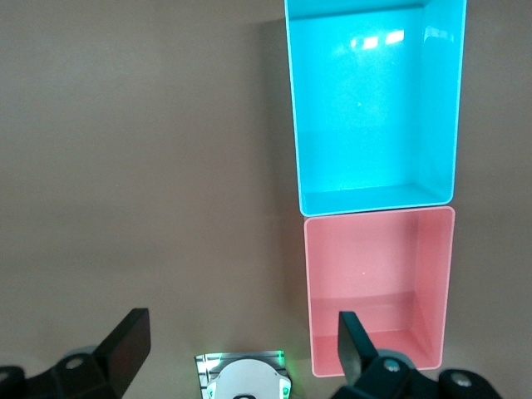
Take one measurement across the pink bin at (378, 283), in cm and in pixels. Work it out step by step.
Actual size ≈ 26.1 cm
Edges: (307, 296), (448, 288)
Size in the image = sqrt((448 - 307)^2 + (296 - 288)^2) = 141 px
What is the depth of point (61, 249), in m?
0.64
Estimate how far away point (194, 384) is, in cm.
73.2
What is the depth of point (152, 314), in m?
0.68
